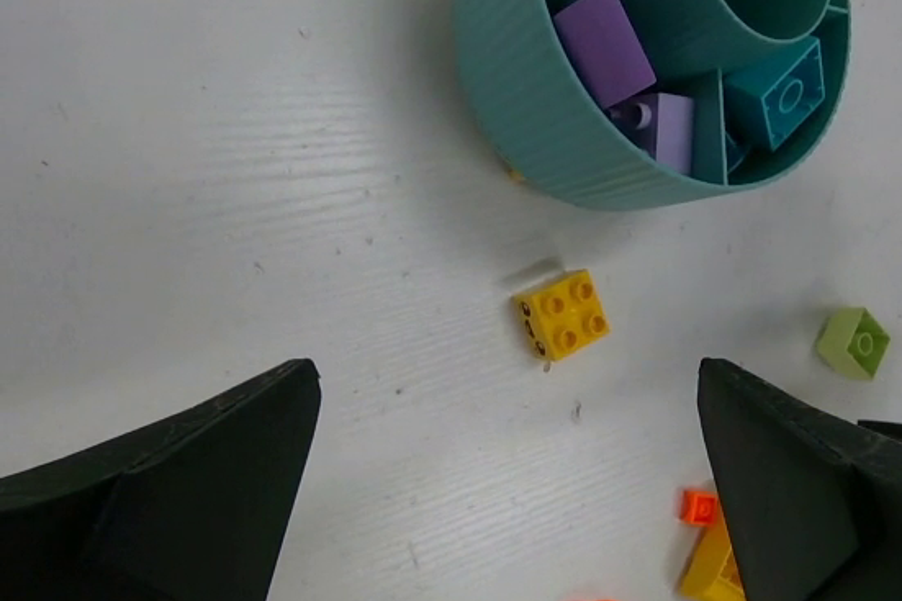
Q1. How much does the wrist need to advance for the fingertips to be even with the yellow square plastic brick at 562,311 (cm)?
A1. Along the gripper's pointing direction, the yellow square plastic brick at 562,311 lies ahead of the fingertips by 9.0 cm.

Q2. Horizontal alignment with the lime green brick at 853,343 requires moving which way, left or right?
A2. In this image, the lime green brick at 853,343 sits on the gripper's right.

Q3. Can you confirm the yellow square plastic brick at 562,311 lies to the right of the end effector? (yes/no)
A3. yes

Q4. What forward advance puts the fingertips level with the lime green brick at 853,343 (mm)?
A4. The remaining forward travel before the fingers are even with the lime green brick at 853,343 is 134 mm.

